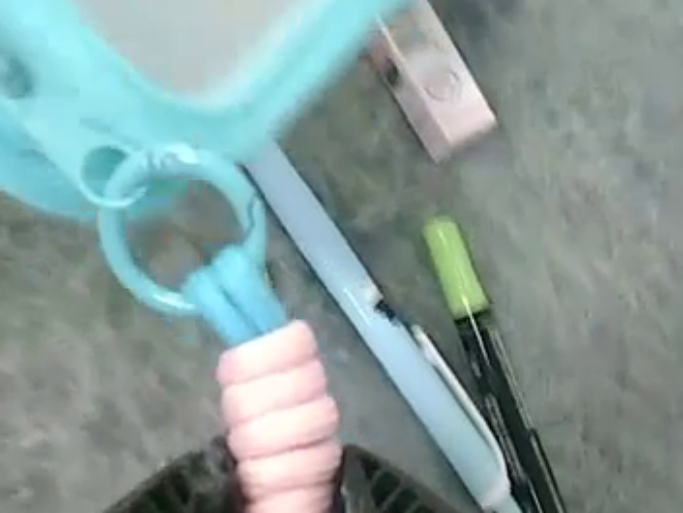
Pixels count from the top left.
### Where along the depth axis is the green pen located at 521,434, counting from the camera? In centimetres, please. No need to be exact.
23 cm

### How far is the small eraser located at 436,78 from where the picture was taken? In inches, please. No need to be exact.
10 in

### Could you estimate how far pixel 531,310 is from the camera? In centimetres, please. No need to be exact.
24 cm

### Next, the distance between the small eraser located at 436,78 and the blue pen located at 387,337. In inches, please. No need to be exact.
3 in

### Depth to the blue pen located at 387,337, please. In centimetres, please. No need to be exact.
22 cm

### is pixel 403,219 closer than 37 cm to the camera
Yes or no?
yes

